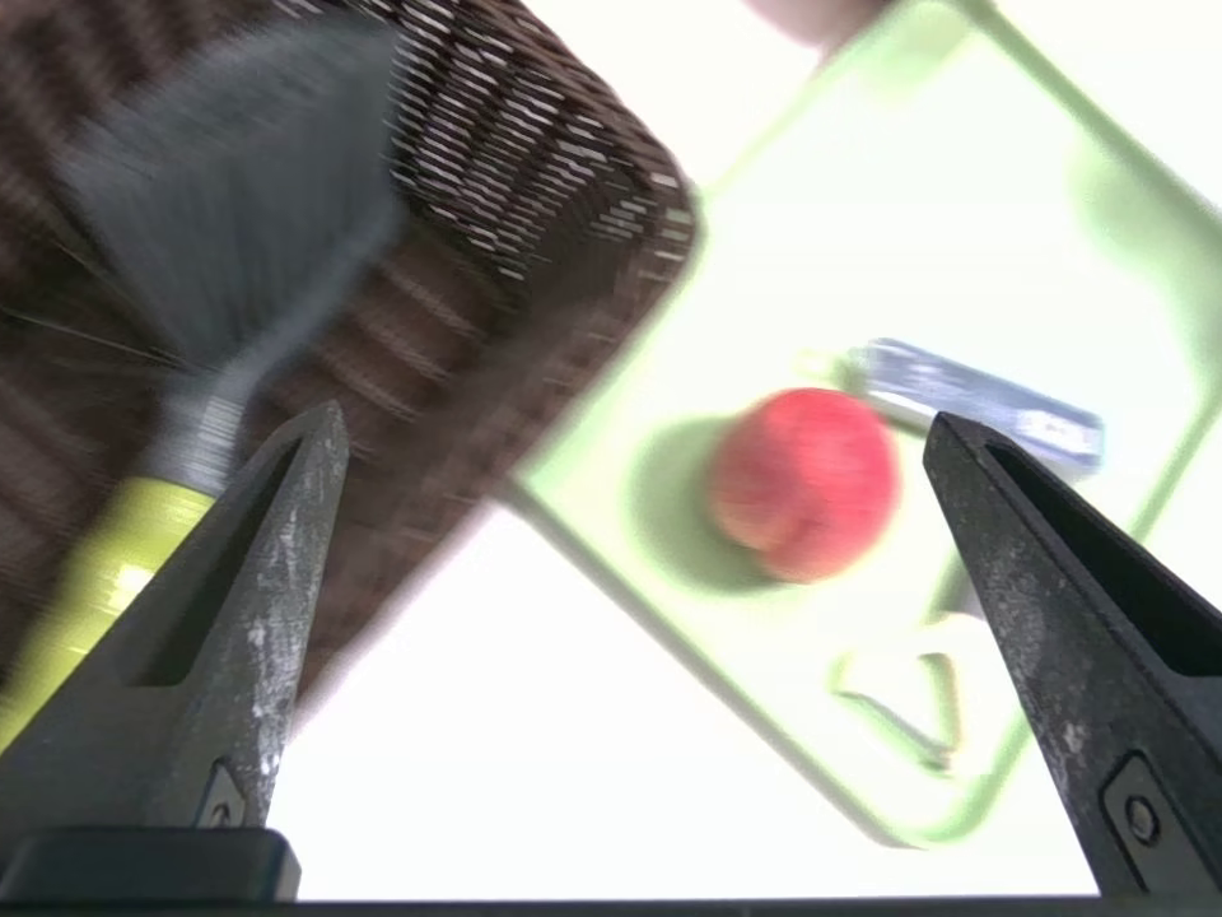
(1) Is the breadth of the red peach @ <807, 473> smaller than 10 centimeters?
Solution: yes
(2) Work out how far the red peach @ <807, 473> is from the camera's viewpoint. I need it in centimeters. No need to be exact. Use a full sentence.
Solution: The red peach @ <807, 473> lies at roughly 28 centimeters from the camera.
